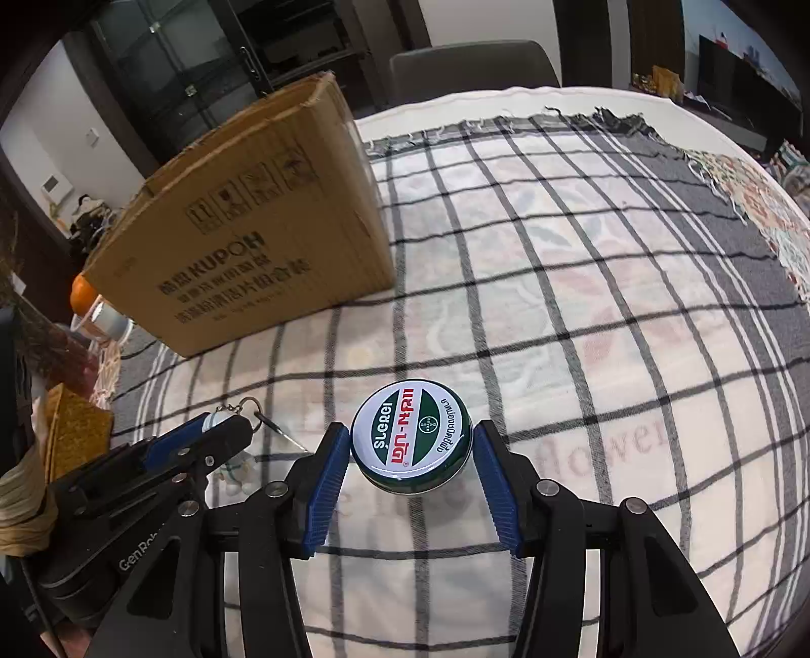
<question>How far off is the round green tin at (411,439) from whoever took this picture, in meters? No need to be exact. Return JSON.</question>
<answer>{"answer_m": 0.11}</answer>
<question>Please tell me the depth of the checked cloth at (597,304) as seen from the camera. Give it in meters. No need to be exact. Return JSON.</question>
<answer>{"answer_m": 0.19}</answer>
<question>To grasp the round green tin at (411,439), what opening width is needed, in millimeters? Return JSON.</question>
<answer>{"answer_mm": 46}</answer>
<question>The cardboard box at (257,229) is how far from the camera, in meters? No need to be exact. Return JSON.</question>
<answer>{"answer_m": 0.16}</answer>
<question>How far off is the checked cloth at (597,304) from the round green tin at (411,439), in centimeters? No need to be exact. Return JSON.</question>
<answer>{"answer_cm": 16}</answer>
